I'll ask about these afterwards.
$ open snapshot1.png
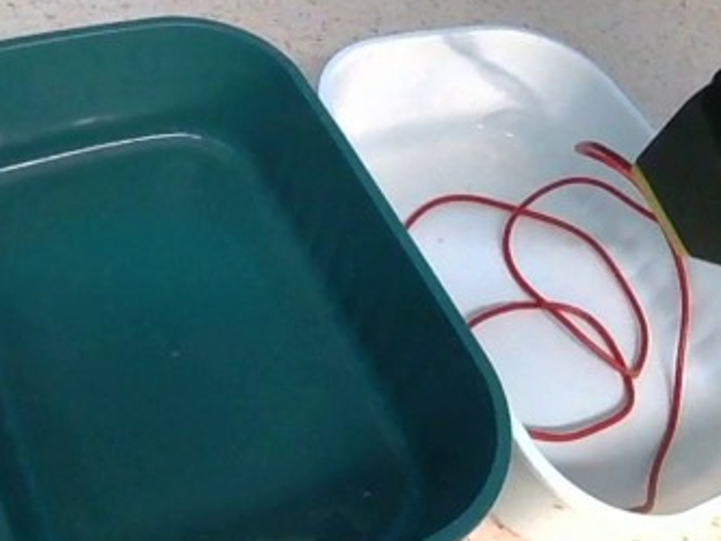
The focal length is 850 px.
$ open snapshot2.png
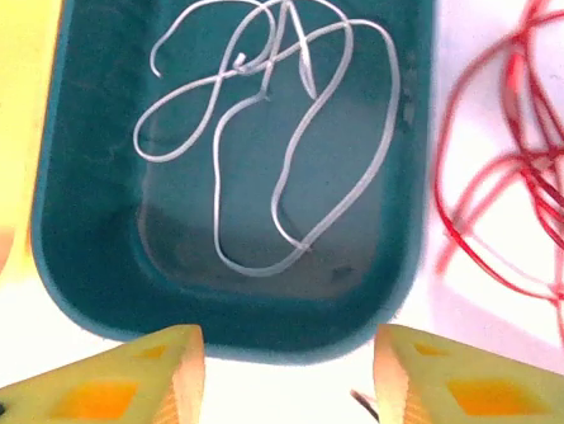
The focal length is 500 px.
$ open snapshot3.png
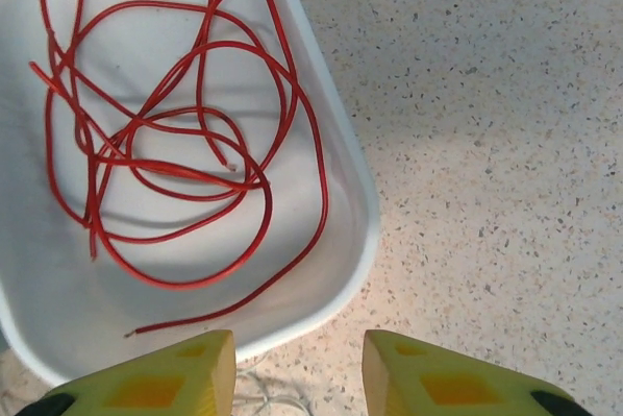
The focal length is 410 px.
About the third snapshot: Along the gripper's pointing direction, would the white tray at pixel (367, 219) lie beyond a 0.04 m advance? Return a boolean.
True

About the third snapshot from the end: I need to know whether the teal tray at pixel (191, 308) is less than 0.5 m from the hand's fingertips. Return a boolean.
True

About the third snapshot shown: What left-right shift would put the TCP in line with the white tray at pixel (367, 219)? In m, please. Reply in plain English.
The lateral move that lines the hand up with the white tray at pixel (367, 219) is 0.029 m right.

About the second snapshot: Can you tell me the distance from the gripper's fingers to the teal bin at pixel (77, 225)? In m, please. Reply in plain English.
From the fingertips, the distance to the teal bin at pixel (77, 225) comes to 0.169 m.

